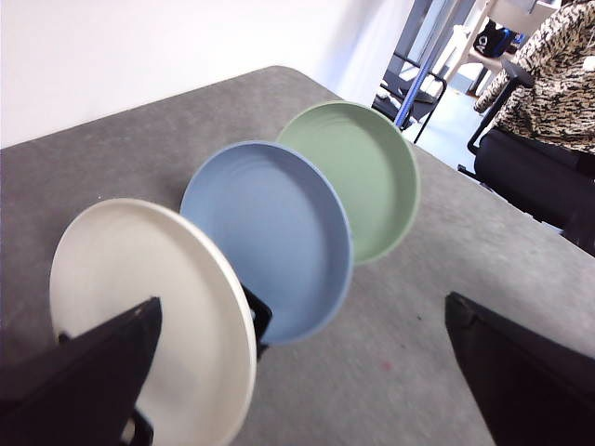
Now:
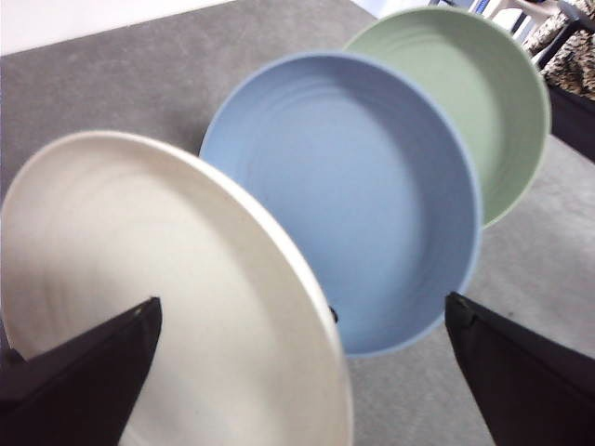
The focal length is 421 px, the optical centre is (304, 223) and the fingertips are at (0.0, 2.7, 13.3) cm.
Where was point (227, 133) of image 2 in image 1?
[200, 192]
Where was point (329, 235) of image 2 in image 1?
[267, 259]
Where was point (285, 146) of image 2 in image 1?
[239, 199]
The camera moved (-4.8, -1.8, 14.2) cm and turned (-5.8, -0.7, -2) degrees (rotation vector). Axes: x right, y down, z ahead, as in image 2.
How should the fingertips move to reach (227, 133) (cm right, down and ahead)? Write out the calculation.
Match in image 1: (200, 192)
Lens distortion: small
With the camera's turn undone = (200, 192) rotated by (5.8, 0.7, 2) degrees = (206, 145)
Parallax in x = 206 − 227 = -21 px
Pixels from centre = 206 − 304 = -98 px
Depth = (focal length × move right − pixels from centre × move ahead) ÷ parallax = (421 × (-4.8) − (-98) × 14.2) ÷ (-21) = (-2020.8 − (-1391.6)) ÷ (-21) = -629.2 ÷ (-21) = 30.0 cm
Right of the camera = (x − centre x) × depth ÷ focal length = (227 − 304) × 30.0 ÷ 421 = -5.5 cm
Down from the camera = (y − centre y) × depth ÷ focal length = (133 − 223) × 30.0 ÷ 421 = -6.4 cm
From the fingertips = (right, down, depth) − fingertips = (-5.5, -6.4, 30.0) − (0.0, 2.7, 13.3) = (-5.5, -9.1, 16.7) cm
Is that point where the fingertips would close? no
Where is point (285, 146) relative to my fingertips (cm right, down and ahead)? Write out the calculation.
Match in image 1: (239, 199)
Lens distortion: small
With the camera's turn undone = (239, 199) rotated by (5.8, 0.7, 2) degrees = (245, 154)
Parallax in x = 245 − 285 = -40 px
Pixels from centre = 245 − 304 = -59 px
Depth = (focal length × move right − pixels from centre × move ahead) ÷ parallax = (421 × (-4.8) − (-59) × 14.2) ÷ (-40) = (-2020.8 − (-837.8)) ÷ (-40) = -1183 ÷ (-40) = 29.6 cm
Right of the camera = (x − centre x) × depth ÷ focal length = (285 − 304) × 29.6 ÷ 421 = -1.3 cm
Down from the camera = (y − centre y) × depth ÷ focal length = (146 − 223) × 29.6 ÷ 421 = -5.4 cm
From the fingertips = (right, down, depth) − fingertips = (-1.3, -5.4, 29.6) − (0.0, 2.7, 13.3) = (-1.3, -8.1, 16.3) cm
Is that point where the fingertips would close? no
